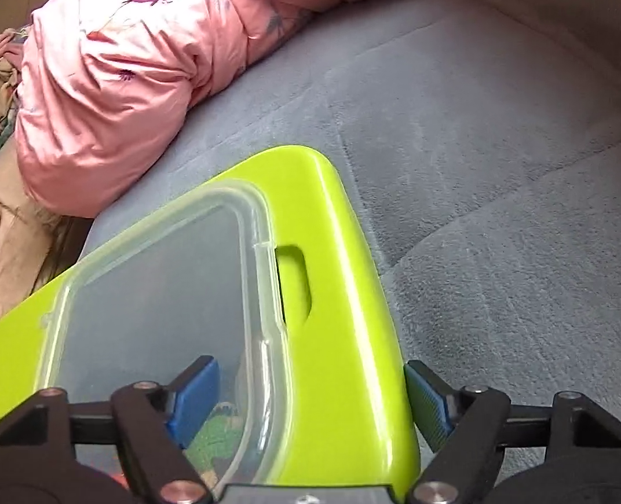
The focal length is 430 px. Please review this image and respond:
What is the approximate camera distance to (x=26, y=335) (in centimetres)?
24.1

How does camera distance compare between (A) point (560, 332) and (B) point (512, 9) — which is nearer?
(A) point (560, 332)

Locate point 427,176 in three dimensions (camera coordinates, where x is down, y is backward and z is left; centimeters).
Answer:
(-6.4, -35.1, -9.8)

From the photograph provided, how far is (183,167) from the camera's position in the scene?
0.625 meters

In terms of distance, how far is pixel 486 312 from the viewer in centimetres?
25.0

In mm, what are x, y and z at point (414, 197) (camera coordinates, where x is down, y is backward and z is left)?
(-45, -346, -85)

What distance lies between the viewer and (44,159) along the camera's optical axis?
611 mm

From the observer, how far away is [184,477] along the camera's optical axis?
2.37 inches

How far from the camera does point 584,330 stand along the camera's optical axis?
0.658 ft

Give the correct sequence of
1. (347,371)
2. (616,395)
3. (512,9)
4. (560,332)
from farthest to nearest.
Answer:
(512,9)
(560,332)
(616,395)
(347,371)

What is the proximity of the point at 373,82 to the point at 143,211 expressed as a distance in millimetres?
370

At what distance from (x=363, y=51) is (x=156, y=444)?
588mm

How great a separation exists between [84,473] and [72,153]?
2.175ft

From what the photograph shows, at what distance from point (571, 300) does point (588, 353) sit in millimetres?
35

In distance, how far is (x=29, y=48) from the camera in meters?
0.607

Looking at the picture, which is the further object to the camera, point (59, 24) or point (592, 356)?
point (59, 24)

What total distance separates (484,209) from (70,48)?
63.4cm

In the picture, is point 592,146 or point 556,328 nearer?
point 556,328

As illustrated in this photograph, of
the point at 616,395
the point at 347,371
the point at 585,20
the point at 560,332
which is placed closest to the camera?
the point at 347,371

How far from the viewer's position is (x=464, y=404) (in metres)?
0.091

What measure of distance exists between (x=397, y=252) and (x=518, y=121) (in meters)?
0.161

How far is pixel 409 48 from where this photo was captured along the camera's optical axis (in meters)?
0.500

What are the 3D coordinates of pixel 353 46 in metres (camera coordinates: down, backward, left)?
(-0.303, -0.581, -0.062)
